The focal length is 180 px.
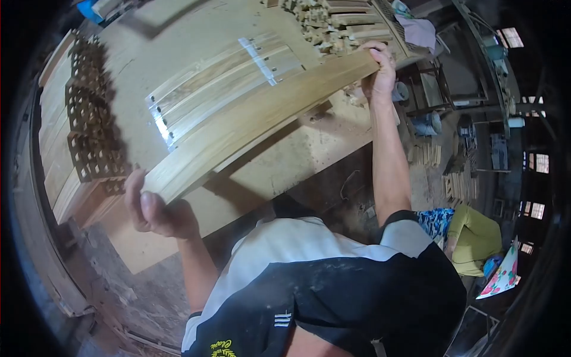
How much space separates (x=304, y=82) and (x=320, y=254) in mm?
253

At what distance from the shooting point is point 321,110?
556 millimetres

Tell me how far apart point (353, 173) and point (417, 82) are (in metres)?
1.794

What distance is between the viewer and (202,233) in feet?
1.601

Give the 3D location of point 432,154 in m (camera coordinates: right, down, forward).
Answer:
(1.698, -0.318, 1.637)

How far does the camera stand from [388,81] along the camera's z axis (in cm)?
26.4

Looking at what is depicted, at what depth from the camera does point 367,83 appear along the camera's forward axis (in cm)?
30.9

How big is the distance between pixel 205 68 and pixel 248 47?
0.143 meters

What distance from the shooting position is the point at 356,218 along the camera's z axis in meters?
1.580

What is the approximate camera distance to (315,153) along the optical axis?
1.837ft

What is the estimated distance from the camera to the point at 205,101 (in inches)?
16.29

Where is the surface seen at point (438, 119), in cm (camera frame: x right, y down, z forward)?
(182.4, -75.6, 156.8)

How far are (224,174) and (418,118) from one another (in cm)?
233.4

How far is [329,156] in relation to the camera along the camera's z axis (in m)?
0.573

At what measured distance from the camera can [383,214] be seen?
0.330 m

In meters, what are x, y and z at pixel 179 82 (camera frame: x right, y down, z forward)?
(-0.292, -0.267, 0.376)

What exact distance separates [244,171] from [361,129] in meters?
0.424
